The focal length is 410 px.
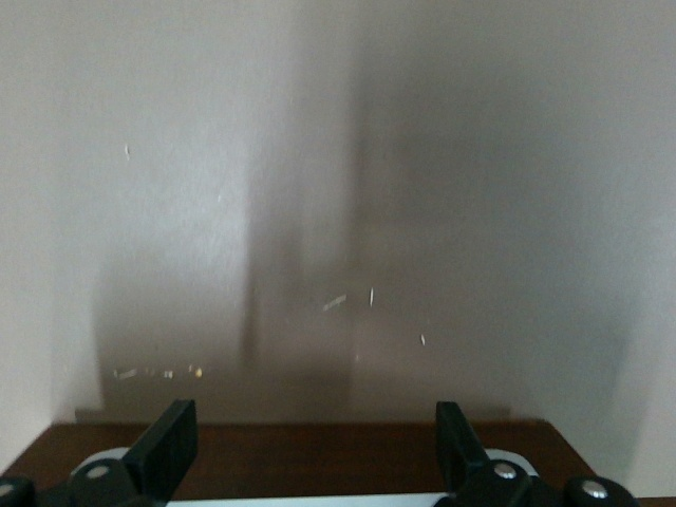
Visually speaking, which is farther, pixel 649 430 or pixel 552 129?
pixel 649 430

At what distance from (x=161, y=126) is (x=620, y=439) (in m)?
0.388

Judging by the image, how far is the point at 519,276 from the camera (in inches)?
10.65

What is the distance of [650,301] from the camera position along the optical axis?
0.931 feet

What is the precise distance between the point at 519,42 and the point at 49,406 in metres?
0.367

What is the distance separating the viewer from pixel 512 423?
29.4cm

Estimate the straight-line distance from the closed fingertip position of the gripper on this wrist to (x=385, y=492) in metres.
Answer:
0.089

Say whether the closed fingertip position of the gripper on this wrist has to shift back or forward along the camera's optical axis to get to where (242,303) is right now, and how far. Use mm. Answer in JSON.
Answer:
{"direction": "forward", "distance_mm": 94}

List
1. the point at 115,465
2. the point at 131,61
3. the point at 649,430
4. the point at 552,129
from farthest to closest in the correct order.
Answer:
the point at 649,430 > the point at 552,129 > the point at 131,61 > the point at 115,465

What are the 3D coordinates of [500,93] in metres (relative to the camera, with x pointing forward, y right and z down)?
(0.241, 0.094, -0.098)

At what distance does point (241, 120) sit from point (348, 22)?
0.080m

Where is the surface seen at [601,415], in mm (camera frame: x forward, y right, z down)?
(303, 194, 118)

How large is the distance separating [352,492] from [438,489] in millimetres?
48

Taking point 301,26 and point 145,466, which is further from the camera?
point 301,26

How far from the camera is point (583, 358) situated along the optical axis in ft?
0.951

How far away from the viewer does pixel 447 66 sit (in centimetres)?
23.5

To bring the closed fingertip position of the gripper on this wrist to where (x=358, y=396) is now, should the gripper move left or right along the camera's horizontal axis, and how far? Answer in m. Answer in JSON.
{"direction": "right", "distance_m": 0.022}

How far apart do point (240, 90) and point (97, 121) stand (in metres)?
0.081

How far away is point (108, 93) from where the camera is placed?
22.2 centimetres

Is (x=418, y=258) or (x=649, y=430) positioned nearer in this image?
(x=418, y=258)

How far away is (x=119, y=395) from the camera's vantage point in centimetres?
26.5

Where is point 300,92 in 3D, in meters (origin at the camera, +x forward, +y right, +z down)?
(0.231, -0.023, -0.094)

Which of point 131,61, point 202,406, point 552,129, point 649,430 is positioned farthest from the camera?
point 649,430

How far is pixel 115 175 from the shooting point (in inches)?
9.17

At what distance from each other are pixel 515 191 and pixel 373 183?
9.1 centimetres

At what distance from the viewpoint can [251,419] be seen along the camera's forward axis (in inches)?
10.94

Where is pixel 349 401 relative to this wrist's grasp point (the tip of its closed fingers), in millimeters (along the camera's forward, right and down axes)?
(116, 16, 36)
